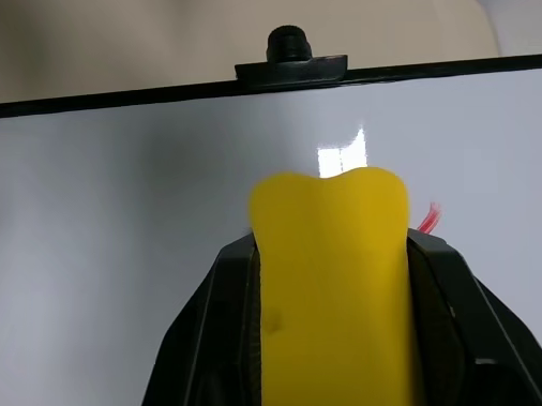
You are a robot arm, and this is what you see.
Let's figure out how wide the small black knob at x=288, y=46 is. 0.011 metres
